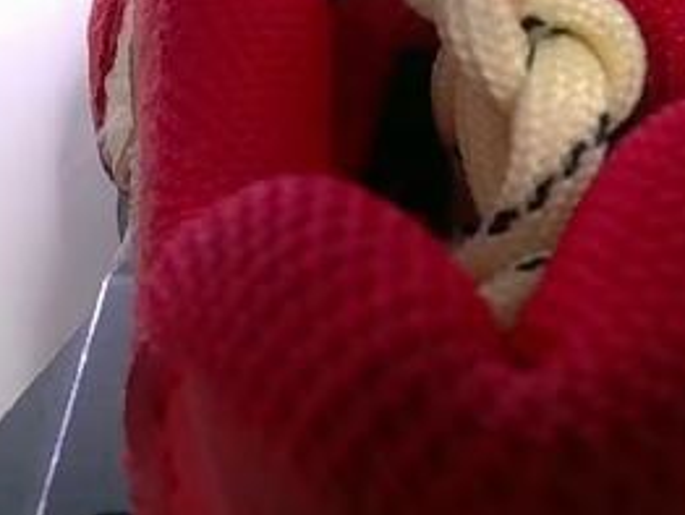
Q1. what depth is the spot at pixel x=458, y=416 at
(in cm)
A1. 5.4 centimetres or so.

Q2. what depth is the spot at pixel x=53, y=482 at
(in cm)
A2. 6.4 centimetres or so.

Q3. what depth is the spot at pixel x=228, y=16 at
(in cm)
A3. 6.3 centimetres or so.

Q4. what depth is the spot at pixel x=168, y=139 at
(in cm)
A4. 6.1 centimetres or so.

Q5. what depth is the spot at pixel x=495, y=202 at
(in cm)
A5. 6.2 centimetres or so.

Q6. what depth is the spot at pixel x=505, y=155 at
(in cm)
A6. 6.3 centimetres or so.

